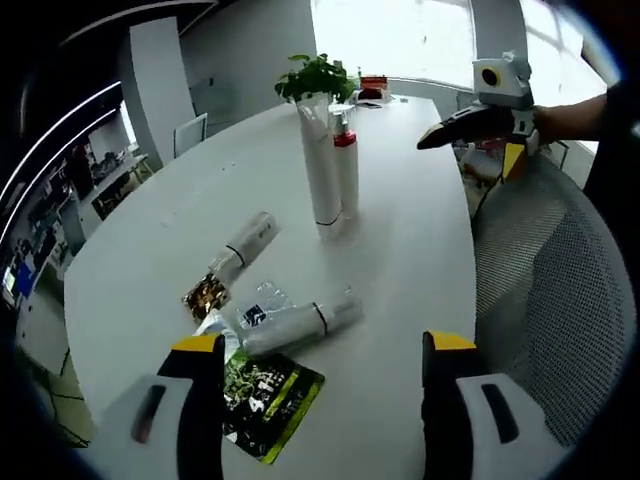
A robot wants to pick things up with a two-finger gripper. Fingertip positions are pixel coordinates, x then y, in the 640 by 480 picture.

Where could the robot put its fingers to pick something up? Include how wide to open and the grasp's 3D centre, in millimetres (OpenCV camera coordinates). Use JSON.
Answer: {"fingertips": [[292, 305], [322, 353]], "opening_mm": 64, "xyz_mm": [-19, 91, 204]}

